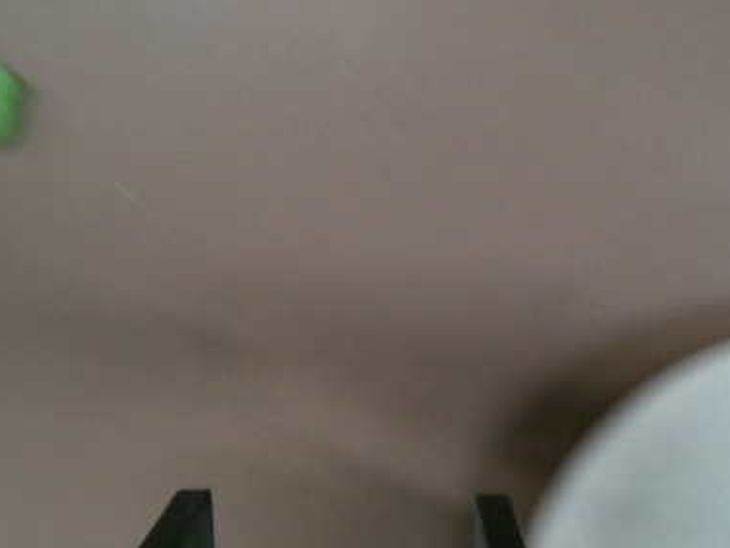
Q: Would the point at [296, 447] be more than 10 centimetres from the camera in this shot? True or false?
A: True.
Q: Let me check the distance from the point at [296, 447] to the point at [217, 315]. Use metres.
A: 0.053 metres.
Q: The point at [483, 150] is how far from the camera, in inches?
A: 9.3 inches.
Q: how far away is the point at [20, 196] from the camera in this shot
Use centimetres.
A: 24.2 centimetres.
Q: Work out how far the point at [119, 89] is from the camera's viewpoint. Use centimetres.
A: 23.6 centimetres.
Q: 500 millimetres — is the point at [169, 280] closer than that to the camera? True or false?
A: True.
